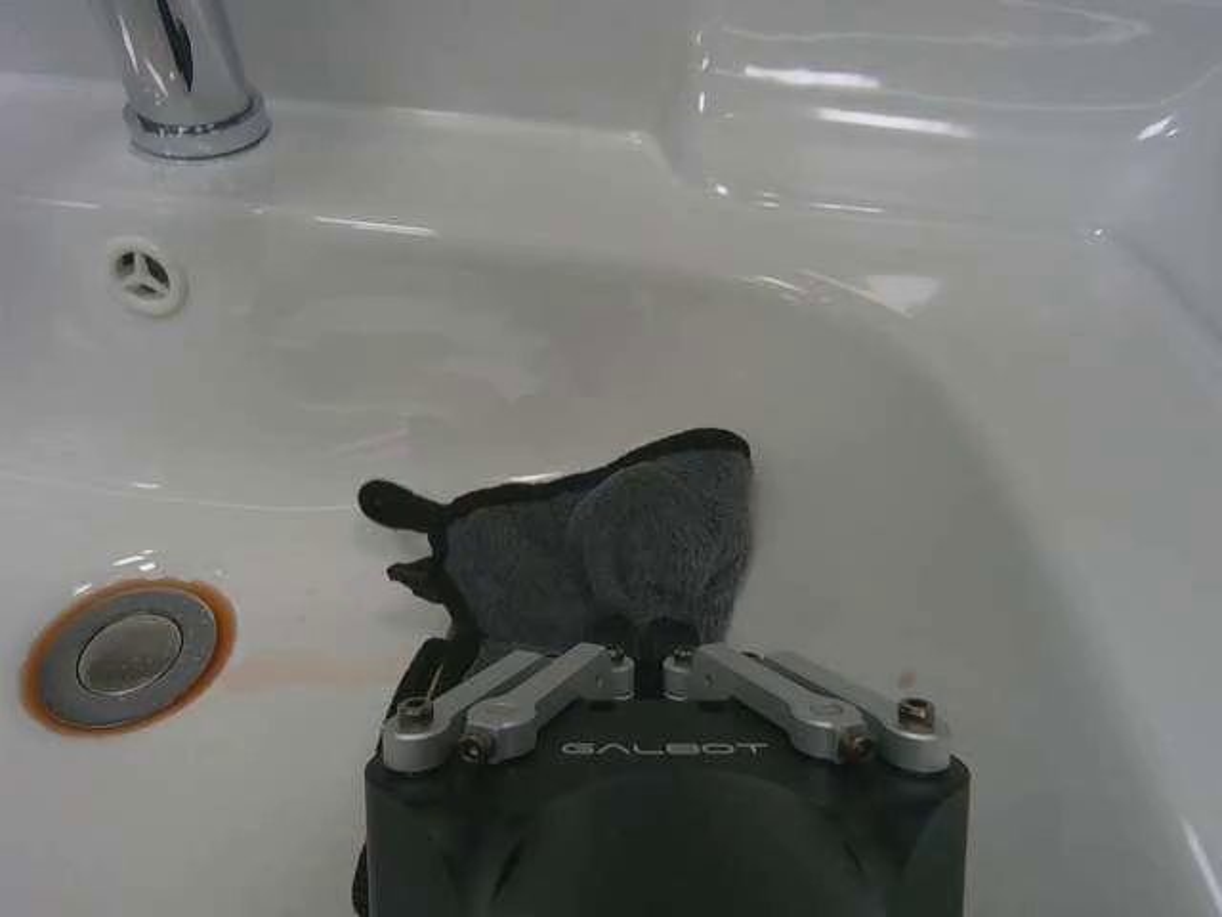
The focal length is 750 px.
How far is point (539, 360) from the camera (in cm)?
27.7
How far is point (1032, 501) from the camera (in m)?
0.20
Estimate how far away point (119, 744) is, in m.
0.27
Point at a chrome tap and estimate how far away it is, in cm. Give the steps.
Pixel: (180, 75)
Edge pixels: (125, 88), (239, 56)
Size in the image = √((239 − 125)² + (88 − 56)²) = 118 px
Actual size ≈ 4.2 cm
Depth = focal length × actual size / size in the image = 750 × 4.2 / 118 = 26.7 cm
